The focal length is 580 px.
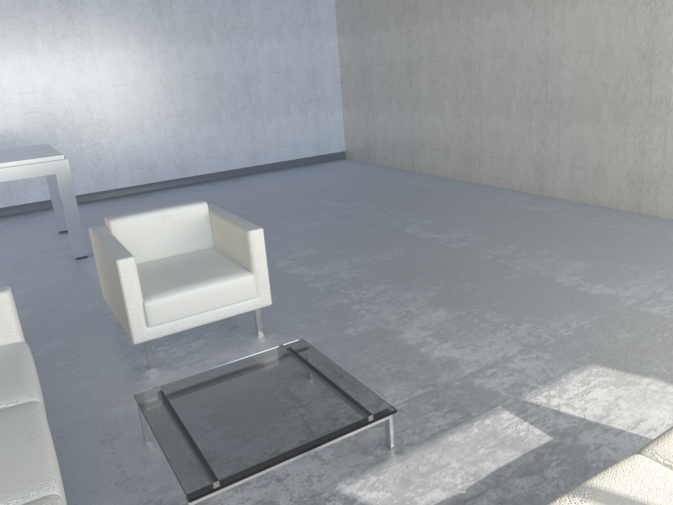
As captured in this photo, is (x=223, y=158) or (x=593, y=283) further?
(x=223, y=158)

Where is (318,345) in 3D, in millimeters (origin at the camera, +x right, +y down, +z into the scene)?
(-94, 484, 3030)

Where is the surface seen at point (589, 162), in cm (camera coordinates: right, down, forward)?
(225, -80, 518)

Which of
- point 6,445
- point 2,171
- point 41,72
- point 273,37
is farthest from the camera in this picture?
point 273,37

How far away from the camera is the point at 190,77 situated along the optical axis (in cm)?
727

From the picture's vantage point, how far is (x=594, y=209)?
5.09 m

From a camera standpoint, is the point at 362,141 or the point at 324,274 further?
the point at 362,141

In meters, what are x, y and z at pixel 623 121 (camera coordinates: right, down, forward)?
(2.37, -1.08, 4.82)

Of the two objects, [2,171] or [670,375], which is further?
[2,171]

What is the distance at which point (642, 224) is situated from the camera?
4579mm

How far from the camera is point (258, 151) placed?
797cm

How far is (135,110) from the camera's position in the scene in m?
7.03

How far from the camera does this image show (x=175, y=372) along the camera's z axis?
287 centimetres

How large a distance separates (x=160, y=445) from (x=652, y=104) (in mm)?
4419

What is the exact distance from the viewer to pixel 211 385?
7.72ft

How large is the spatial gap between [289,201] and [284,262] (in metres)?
2.02

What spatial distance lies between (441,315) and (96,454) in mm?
1867

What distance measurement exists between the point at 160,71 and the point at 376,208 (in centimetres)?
337

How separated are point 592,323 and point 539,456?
1181 mm

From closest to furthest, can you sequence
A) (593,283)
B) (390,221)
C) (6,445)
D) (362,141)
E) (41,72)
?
(6,445)
(593,283)
(390,221)
(41,72)
(362,141)

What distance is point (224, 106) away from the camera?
7.58 meters

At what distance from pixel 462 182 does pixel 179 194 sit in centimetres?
335

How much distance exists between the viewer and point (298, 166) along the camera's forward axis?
328 inches
